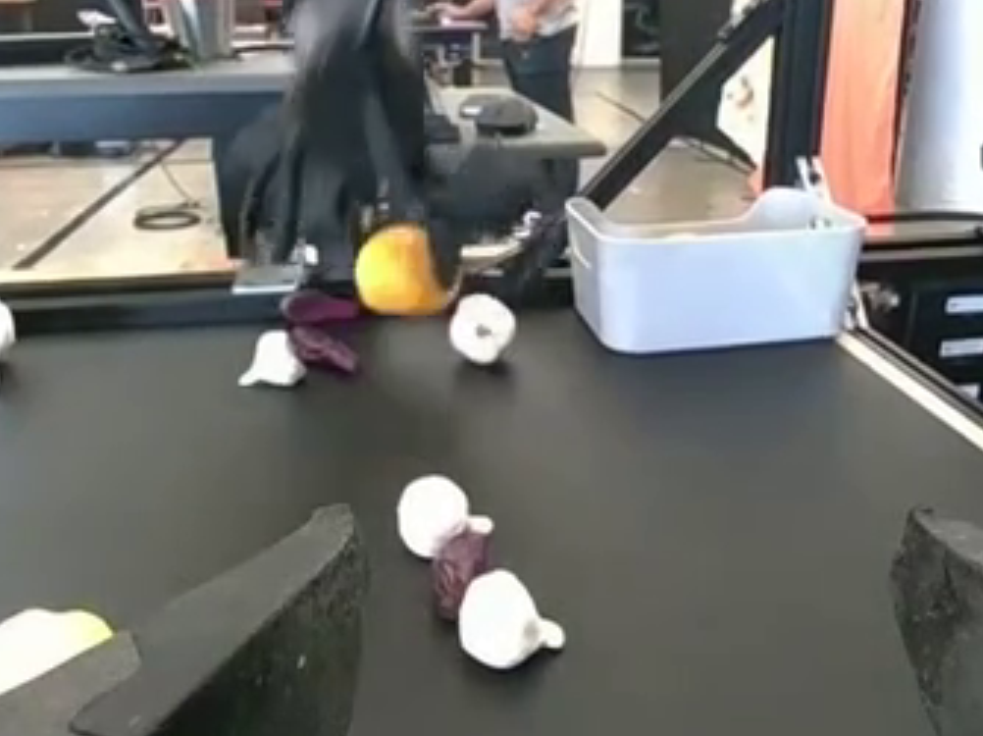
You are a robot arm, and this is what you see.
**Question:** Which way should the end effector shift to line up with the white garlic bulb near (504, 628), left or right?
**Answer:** That's left.

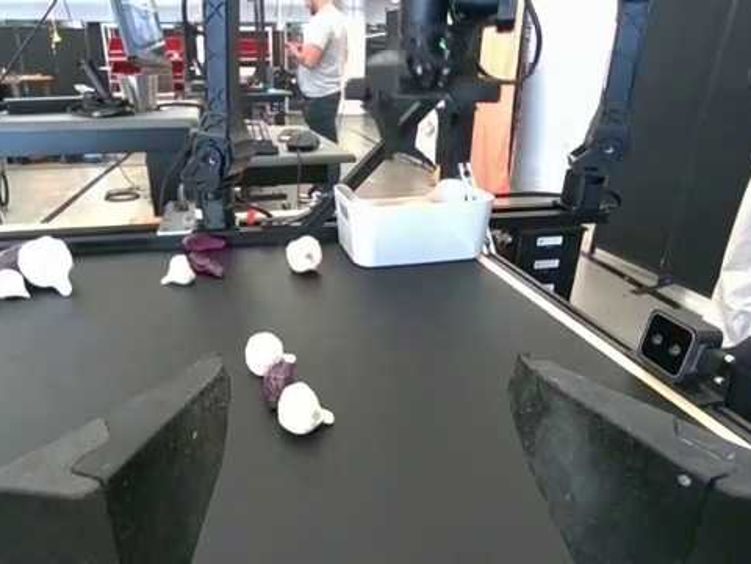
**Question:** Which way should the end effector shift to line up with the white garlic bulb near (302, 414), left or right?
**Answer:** That's left.

